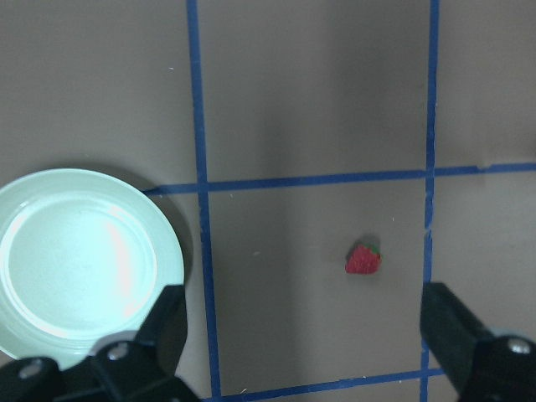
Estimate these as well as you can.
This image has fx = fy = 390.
sideways offset of the plate @ [90, 251] from fingertips: left 19.5 centimetres
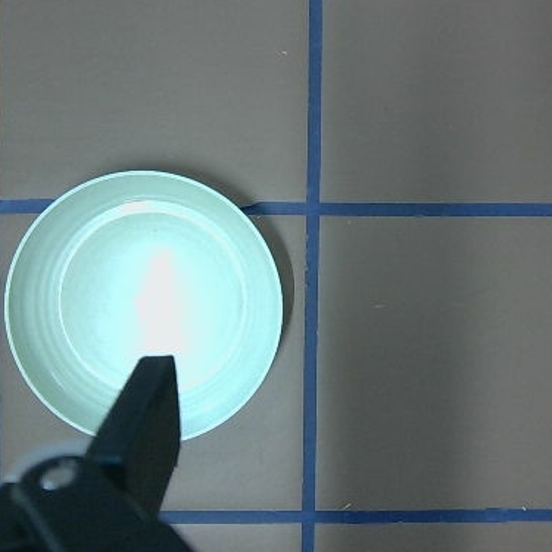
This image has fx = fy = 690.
sideways offset of the plate @ [140, 264] from fingertips: left 16.2 centimetres
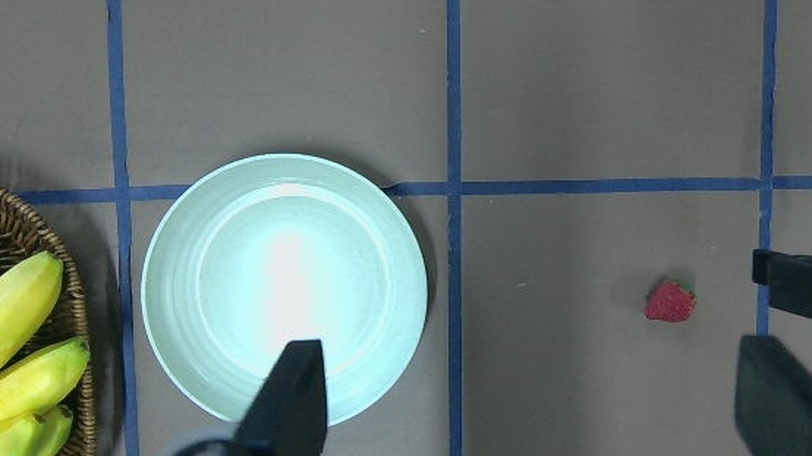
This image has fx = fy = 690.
sideways offset of the plate @ [282, 248] from fingertips: left 16.3 centimetres
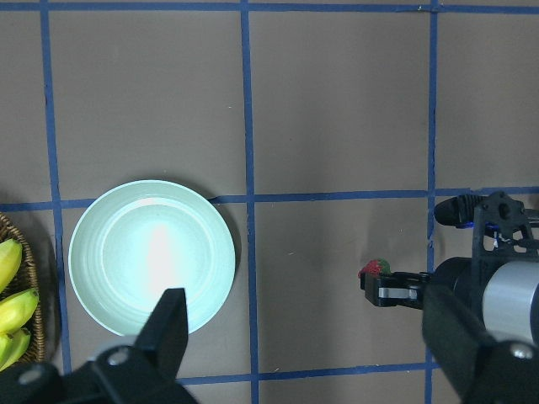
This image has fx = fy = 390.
sideways offset of the plate @ [150, 236] from fingertips: left 17.6 centimetres
